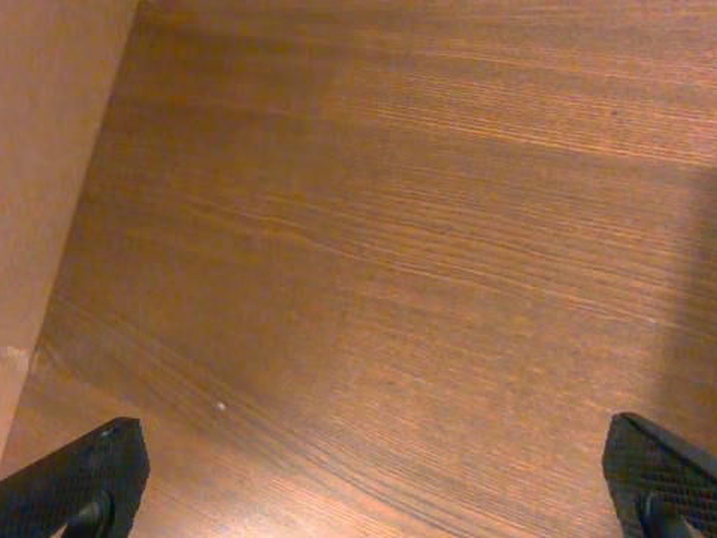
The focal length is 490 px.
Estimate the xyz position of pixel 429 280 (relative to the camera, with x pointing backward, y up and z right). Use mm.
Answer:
(-347, -8, 51)

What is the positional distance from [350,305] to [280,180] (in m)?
0.126

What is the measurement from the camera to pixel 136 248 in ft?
1.521

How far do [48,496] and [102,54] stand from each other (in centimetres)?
53.2

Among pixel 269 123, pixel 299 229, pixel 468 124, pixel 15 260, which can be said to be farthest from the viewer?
pixel 15 260

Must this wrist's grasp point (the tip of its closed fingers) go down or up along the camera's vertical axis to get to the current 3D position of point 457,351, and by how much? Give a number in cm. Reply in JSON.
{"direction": "down", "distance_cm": 2.3}

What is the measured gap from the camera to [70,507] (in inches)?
2.94

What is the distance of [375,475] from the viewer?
1.120 feet

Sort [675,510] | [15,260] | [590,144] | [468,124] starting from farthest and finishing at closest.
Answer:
[15,260]
[468,124]
[590,144]
[675,510]

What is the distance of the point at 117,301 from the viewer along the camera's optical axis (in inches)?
18.26

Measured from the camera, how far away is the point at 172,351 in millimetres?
429

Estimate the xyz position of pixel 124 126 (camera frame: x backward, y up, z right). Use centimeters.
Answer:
(-49.5, 14.3, -23.4)

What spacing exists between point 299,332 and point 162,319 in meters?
0.141

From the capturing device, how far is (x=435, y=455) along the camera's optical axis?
327 millimetres

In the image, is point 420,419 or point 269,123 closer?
point 420,419

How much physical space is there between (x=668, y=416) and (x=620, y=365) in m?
0.038

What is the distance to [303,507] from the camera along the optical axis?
35.9cm

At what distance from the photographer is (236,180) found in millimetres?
429

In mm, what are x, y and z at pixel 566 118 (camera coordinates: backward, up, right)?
(-325, 103, 143)

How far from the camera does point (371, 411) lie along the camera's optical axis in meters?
0.349

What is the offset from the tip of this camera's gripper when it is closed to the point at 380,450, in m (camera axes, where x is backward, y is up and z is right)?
(-0.247, -0.095, 0.012)

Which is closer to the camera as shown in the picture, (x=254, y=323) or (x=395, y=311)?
(x=395, y=311)

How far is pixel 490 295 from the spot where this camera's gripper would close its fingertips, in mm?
249

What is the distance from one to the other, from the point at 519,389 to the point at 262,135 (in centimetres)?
29.3

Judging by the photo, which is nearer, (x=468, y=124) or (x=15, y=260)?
(x=468, y=124)

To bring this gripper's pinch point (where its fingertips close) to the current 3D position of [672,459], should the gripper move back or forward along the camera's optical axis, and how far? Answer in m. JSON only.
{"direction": "back", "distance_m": 0.023}

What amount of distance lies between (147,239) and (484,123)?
31.9 cm
